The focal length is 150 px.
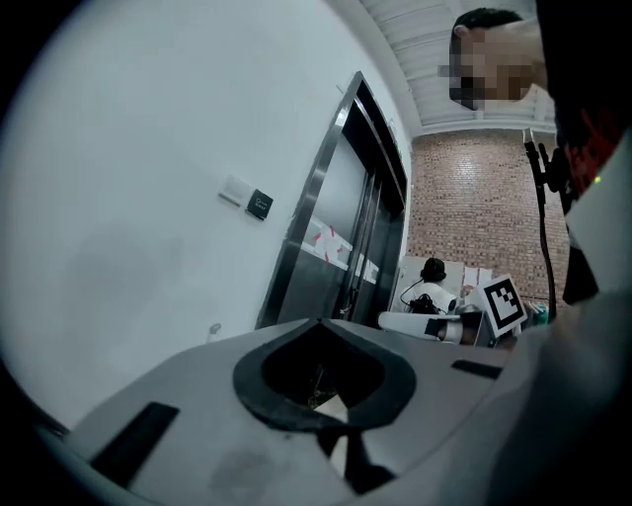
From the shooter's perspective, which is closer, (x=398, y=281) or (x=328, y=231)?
(x=328, y=231)

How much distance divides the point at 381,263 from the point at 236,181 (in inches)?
73.31

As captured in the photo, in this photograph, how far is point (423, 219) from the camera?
2.059m

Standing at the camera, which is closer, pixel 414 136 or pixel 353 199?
pixel 353 199

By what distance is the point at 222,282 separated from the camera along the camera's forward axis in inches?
17.56

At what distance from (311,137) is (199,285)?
79.9cm

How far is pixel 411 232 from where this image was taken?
2114 mm

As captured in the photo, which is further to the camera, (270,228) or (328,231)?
(328,231)

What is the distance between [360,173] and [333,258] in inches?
34.80

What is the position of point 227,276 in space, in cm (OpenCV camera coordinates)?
(-29.9, 8.5, 45.7)

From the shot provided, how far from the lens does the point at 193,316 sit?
14.72 inches

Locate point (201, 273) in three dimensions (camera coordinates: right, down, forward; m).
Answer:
(-0.356, 0.069, 0.396)

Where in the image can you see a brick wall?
(475,217)

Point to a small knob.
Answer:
(213,329)

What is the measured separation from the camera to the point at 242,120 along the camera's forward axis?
40.2 cm

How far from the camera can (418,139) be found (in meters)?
2.432

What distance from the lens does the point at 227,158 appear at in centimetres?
40.5

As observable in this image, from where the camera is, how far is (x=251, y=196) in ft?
1.587

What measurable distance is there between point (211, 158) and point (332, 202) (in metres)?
0.816
